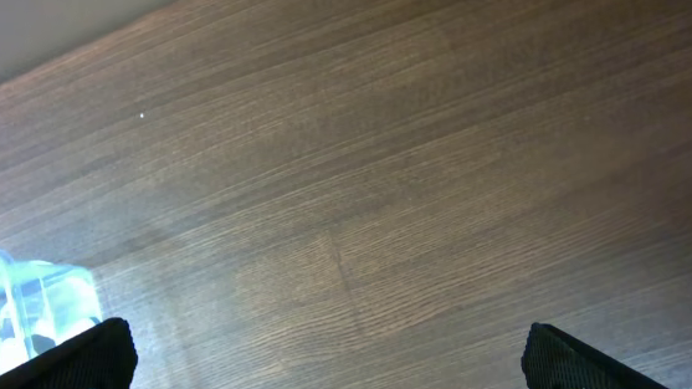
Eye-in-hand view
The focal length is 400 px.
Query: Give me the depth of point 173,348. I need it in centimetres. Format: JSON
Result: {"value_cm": 35.2}
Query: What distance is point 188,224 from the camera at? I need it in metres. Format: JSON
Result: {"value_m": 0.370}
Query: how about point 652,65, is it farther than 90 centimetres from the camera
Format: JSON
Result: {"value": false}
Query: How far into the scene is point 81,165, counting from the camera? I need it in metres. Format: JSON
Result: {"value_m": 0.389}
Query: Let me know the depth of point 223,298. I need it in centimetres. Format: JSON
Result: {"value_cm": 35.6}
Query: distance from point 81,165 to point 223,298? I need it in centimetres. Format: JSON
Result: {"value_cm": 20.0}
